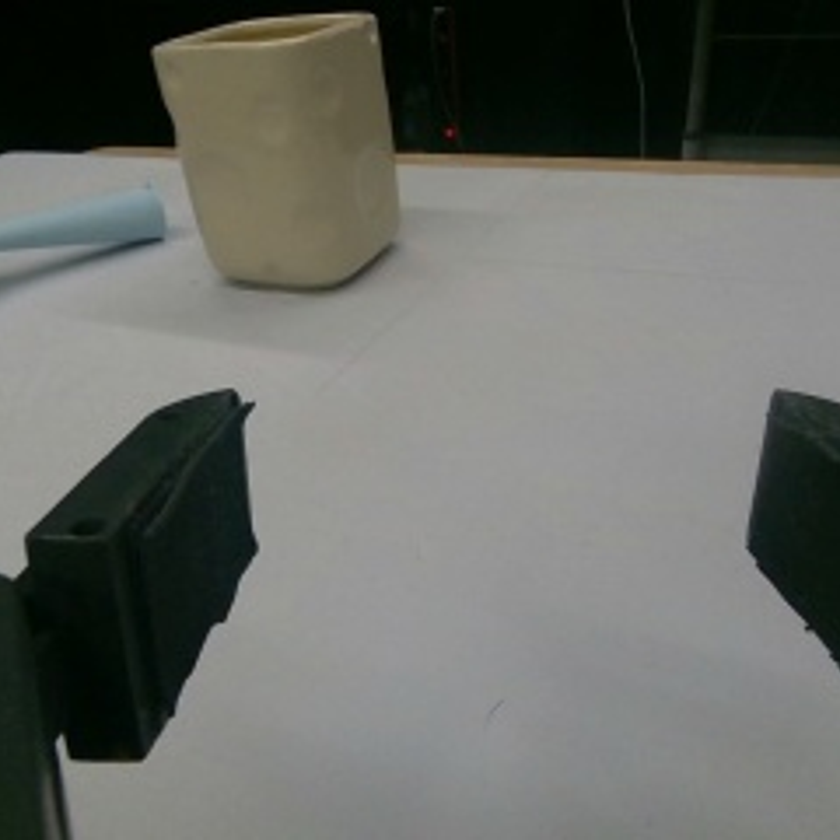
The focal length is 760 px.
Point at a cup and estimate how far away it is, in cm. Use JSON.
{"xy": [267, 78], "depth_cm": 29.9}
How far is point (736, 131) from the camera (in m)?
1.646
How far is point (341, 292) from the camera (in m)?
0.354
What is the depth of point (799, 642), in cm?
17.0
